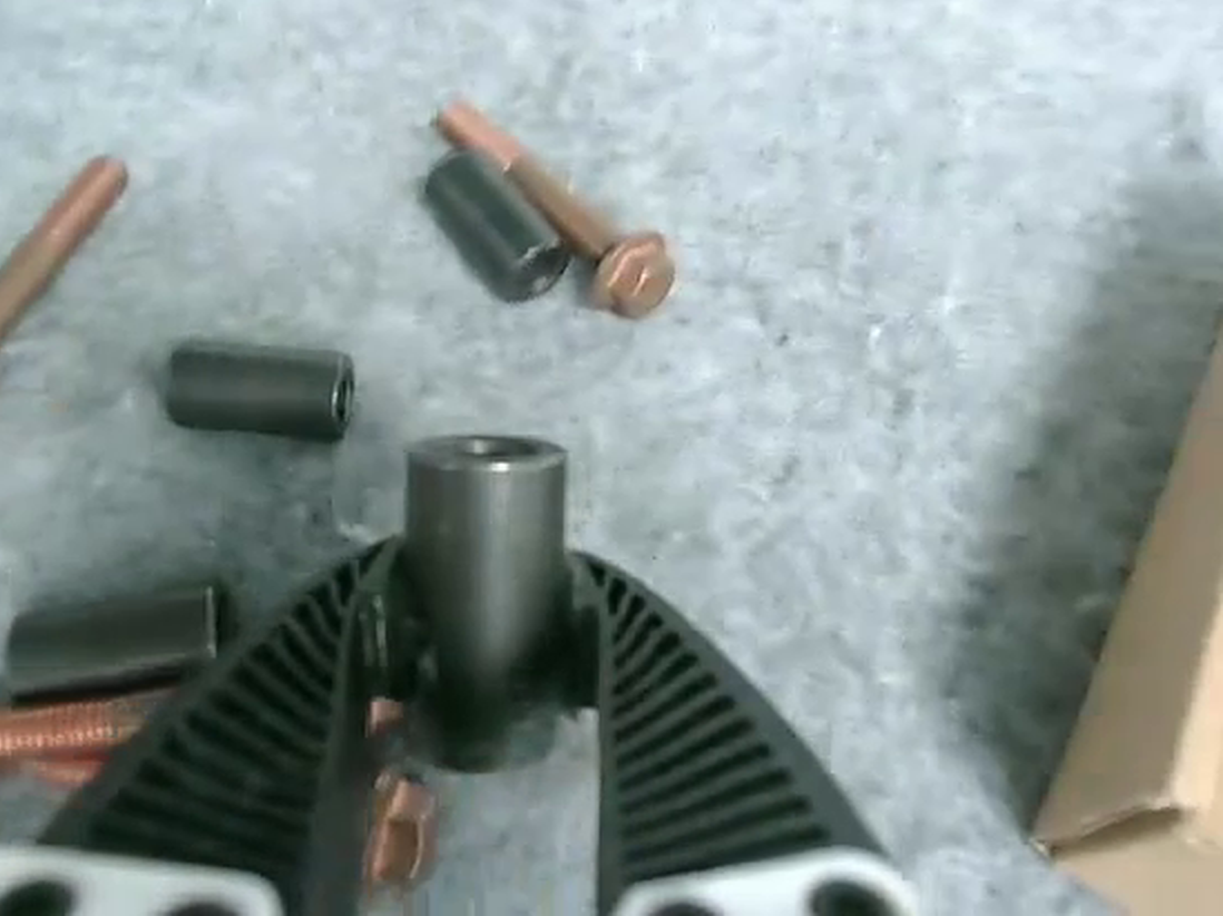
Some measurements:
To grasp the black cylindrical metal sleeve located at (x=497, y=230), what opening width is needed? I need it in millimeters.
18 millimeters
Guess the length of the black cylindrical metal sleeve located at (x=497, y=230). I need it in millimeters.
38 millimeters
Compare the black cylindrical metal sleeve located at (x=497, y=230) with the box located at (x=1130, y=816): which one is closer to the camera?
the box
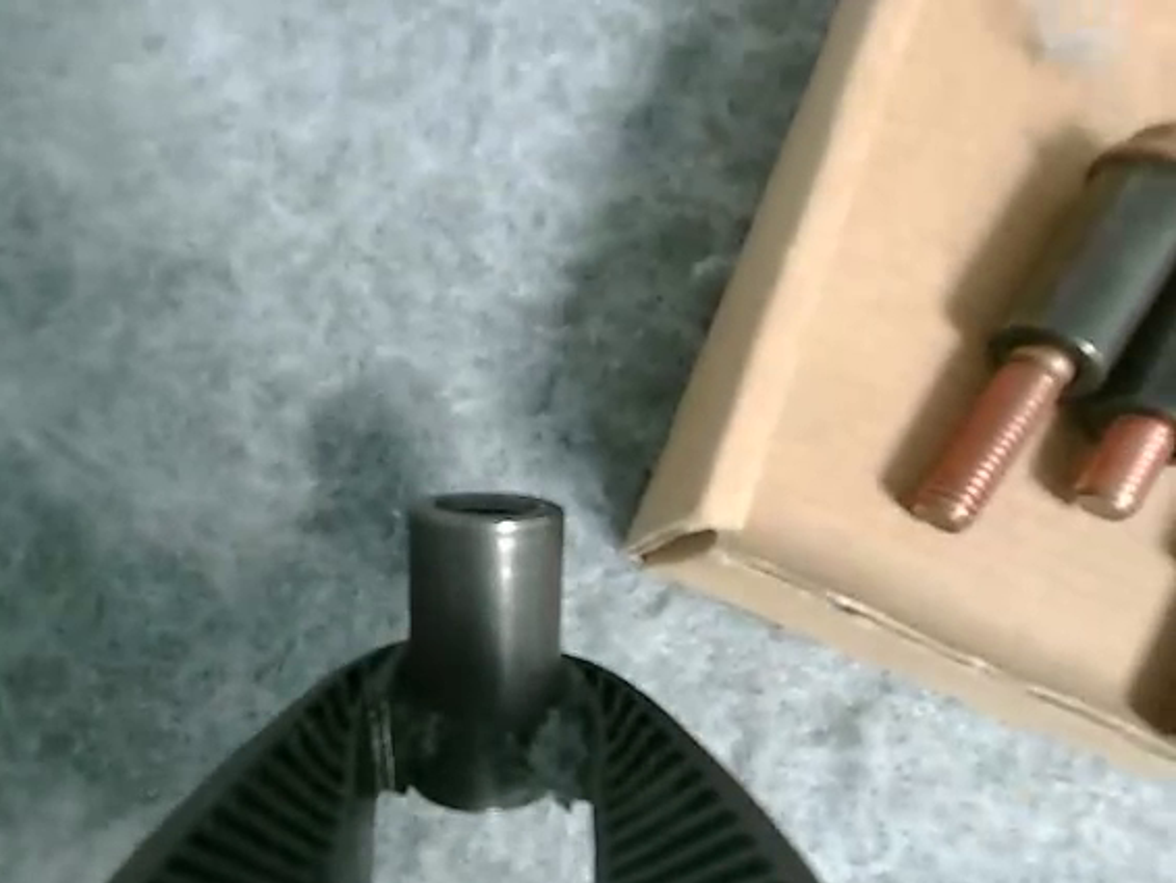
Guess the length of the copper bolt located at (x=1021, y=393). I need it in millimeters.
32 millimeters
